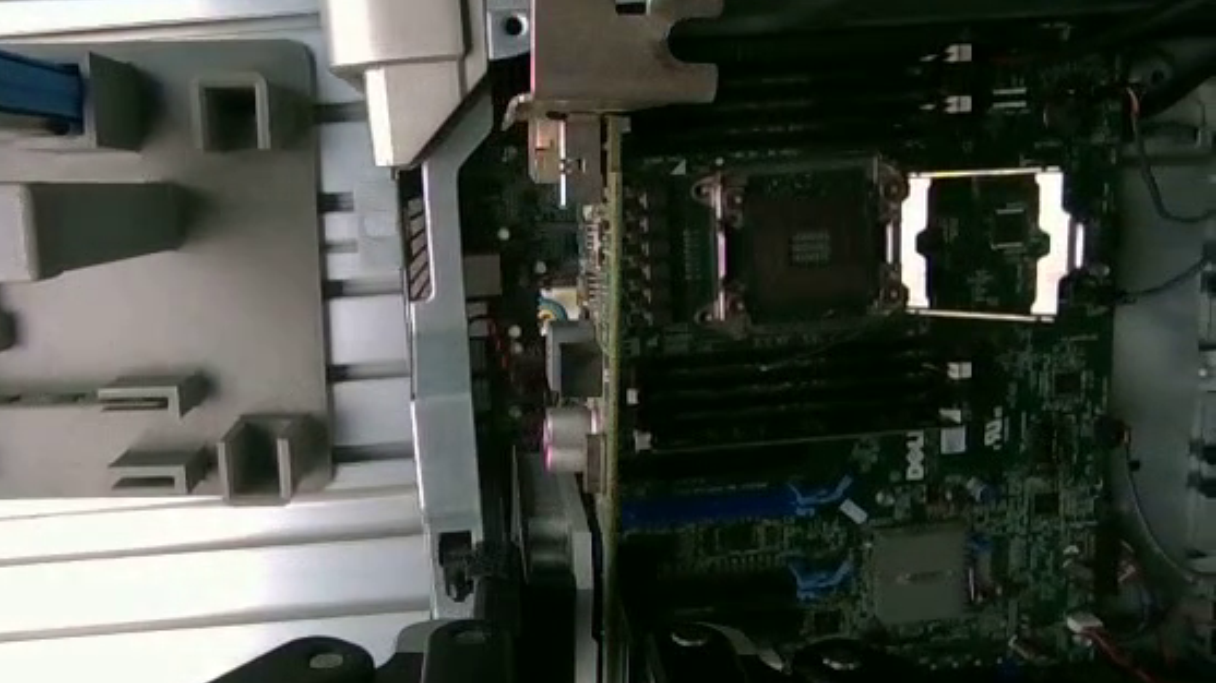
(1) How wide is the square processor socket at (806, 230), so I know how far to open the claw?
Solution: ~8.1 centimeters
